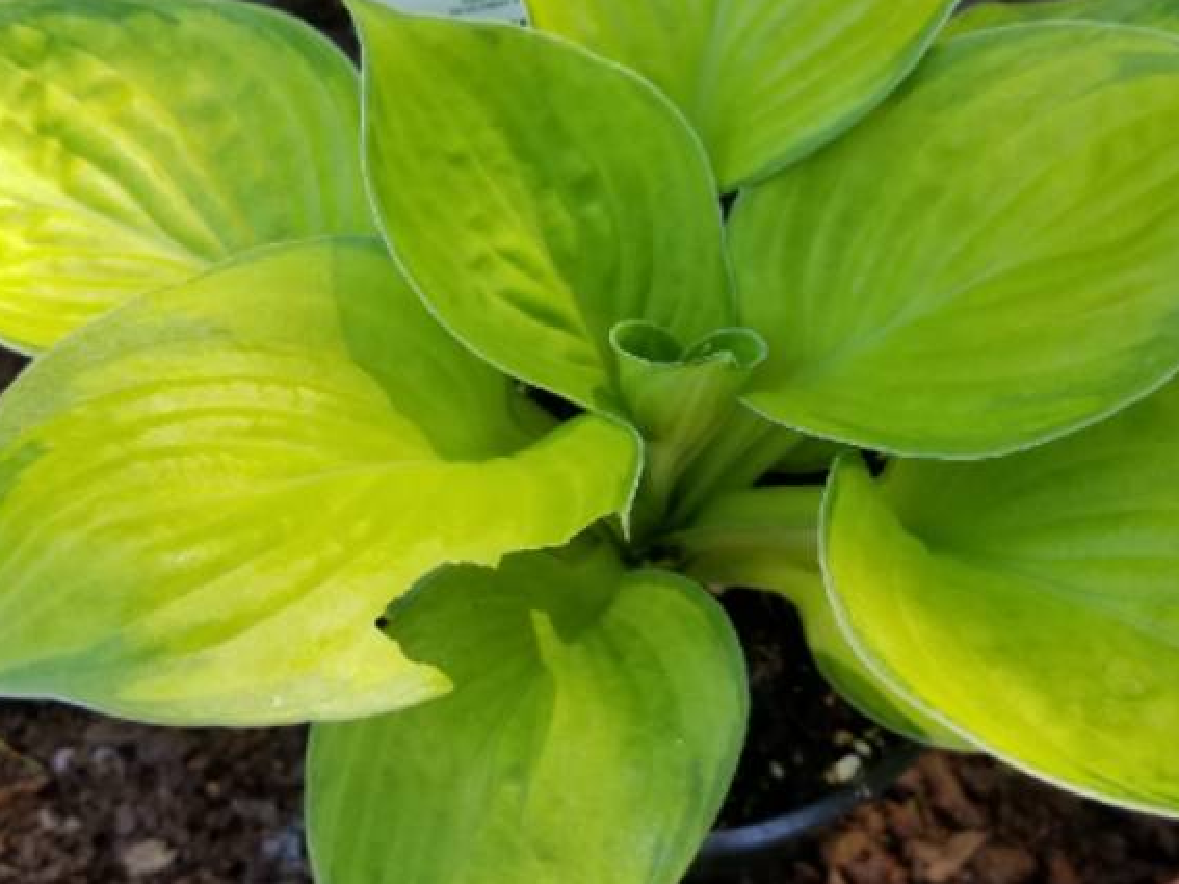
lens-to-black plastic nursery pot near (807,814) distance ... 60.6 cm
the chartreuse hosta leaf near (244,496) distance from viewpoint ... 50.6 cm
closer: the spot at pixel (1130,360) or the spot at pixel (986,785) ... The spot at pixel (1130,360)
